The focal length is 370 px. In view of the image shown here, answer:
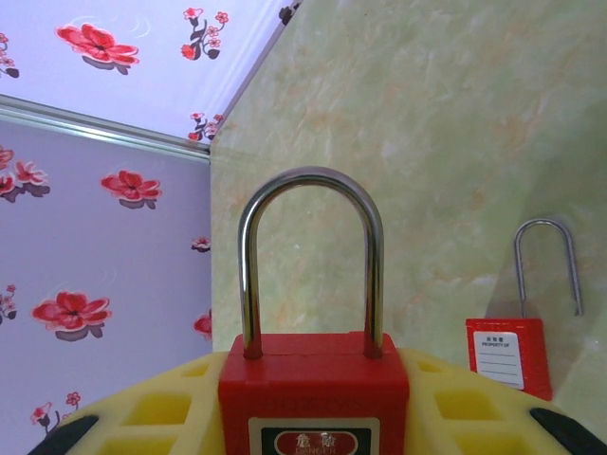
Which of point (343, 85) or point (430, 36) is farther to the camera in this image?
point (343, 85)

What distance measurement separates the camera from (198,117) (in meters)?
0.794

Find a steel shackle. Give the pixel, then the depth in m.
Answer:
(311, 180), 0.073 m

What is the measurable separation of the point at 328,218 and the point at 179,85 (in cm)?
47.9

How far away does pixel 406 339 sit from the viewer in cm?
29.8

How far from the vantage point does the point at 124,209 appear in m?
0.760

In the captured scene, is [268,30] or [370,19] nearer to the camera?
[370,19]

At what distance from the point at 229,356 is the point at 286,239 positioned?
40.0 cm

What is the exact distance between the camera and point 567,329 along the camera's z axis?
0.204 meters

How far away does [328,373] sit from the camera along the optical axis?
2.87 inches

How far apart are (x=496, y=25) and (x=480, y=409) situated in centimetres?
28.4

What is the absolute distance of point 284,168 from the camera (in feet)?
1.673

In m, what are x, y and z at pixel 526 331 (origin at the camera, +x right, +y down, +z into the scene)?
(0.123, 0.057, 0.203)

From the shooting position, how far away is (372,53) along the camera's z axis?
37.8 cm

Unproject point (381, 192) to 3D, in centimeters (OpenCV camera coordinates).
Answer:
(7.0, -3.3, 34.2)

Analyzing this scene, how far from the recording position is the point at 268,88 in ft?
1.923

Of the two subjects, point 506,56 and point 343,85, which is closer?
point 506,56

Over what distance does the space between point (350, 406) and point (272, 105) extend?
0.548 metres

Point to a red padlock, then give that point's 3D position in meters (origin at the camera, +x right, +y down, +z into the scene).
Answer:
[313,393], at (0.001, 0.032, 0.070)
